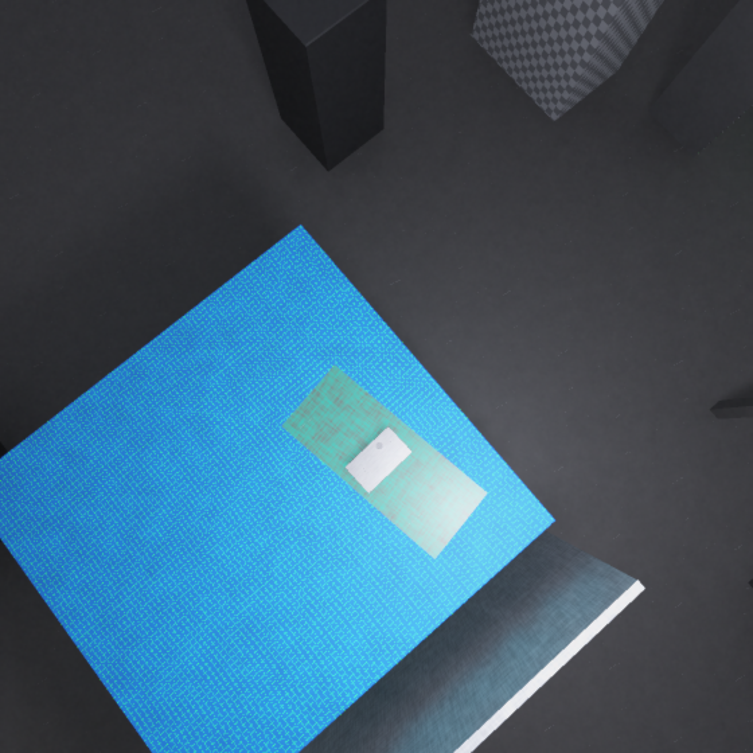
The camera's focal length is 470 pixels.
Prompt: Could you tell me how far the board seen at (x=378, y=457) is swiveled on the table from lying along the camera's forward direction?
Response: ~46 degrees

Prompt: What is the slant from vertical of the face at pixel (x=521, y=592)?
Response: ~0 degrees

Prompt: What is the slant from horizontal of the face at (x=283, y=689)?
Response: ~0 degrees

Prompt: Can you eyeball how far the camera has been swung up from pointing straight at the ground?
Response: ~8 degrees

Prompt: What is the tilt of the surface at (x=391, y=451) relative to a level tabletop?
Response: ~1 degree

